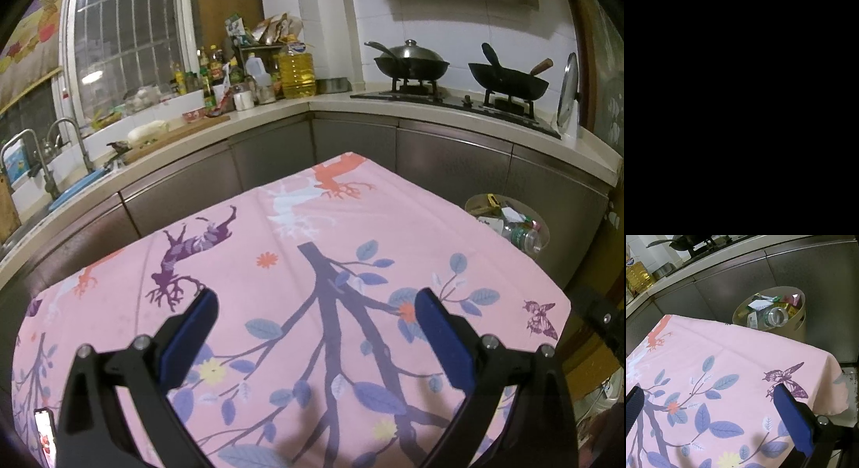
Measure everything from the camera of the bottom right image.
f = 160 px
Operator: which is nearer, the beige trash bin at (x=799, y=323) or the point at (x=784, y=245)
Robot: the beige trash bin at (x=799, y=323)
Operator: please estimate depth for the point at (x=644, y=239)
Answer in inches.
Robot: 36.2 inches
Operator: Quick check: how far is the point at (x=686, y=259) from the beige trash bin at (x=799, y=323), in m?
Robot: 1.165 metres
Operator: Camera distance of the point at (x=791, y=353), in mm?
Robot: 257 millimetres
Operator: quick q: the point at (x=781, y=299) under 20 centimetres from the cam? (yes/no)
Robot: no
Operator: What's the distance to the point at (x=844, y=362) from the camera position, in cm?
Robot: 75.6 centimetres
